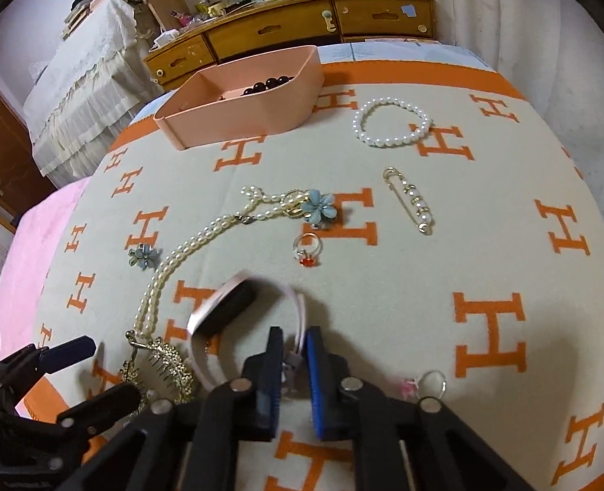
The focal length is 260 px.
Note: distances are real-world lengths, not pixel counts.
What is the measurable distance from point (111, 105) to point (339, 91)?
1.297 metres

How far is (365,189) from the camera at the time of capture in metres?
0.167

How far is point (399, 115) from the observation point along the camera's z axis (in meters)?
0.201

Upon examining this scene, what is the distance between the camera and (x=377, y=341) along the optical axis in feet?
0.388

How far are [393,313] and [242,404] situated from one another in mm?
87

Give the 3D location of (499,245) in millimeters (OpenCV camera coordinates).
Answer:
(121, -3, 124)

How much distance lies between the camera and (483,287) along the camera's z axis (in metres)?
0.116

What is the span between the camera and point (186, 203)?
20.7cm

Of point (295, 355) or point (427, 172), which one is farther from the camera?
point (427, 172)

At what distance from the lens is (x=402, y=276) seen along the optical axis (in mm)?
132

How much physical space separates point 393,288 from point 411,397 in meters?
0.058

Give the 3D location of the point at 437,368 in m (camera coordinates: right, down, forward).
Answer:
(0.067, 0.058, 0.103)

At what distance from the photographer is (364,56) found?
0.295 m

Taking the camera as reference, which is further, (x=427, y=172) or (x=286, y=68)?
(x=286, y=68)

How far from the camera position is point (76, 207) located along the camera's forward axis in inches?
11.95

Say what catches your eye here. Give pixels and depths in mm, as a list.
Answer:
- watch (226, 309): 135 mm
- blanket (397, 296): 127 mm

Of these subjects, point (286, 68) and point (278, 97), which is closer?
point (278, 97)

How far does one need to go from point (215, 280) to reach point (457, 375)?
0.151 m
